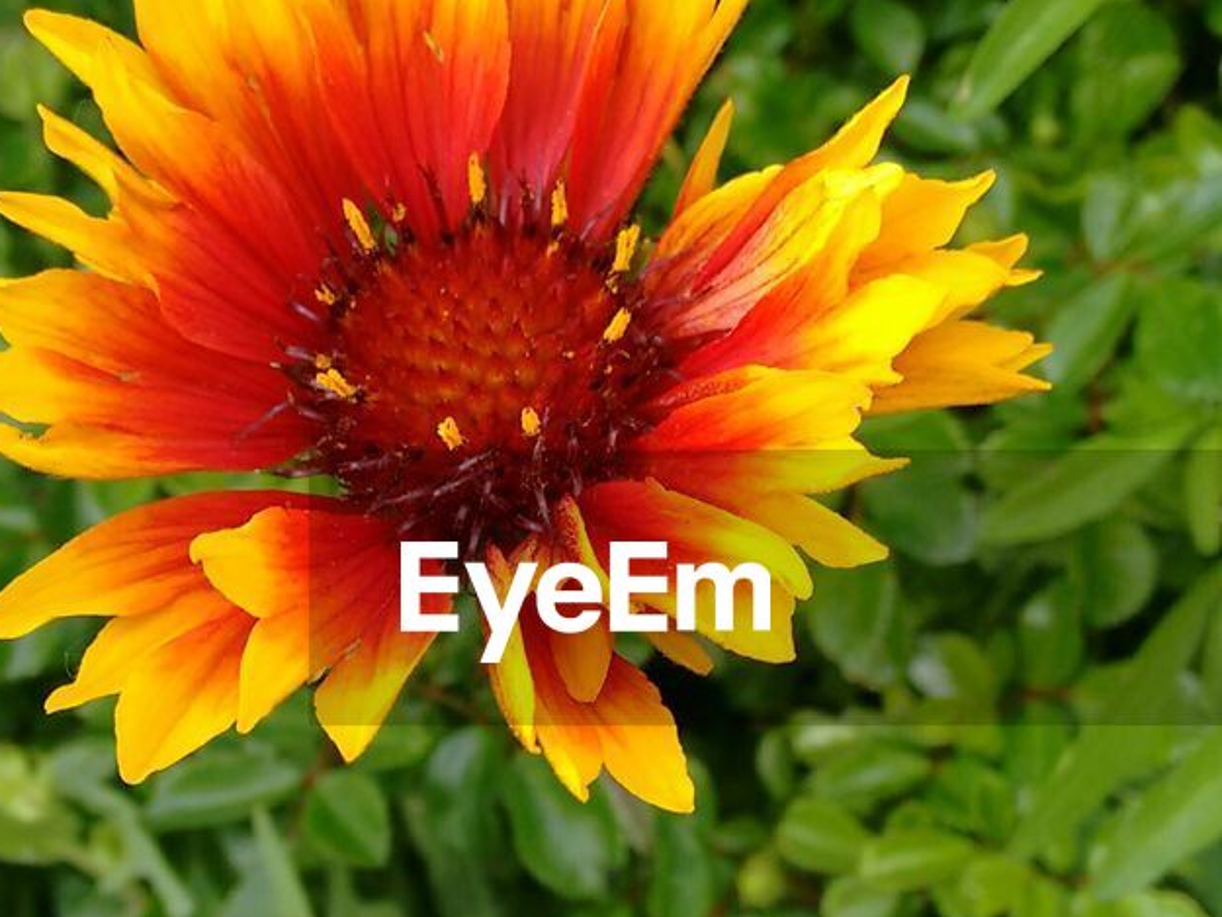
Is the breadth of the dark red flower center smaller than 4cm? Reply YES or NO. YES
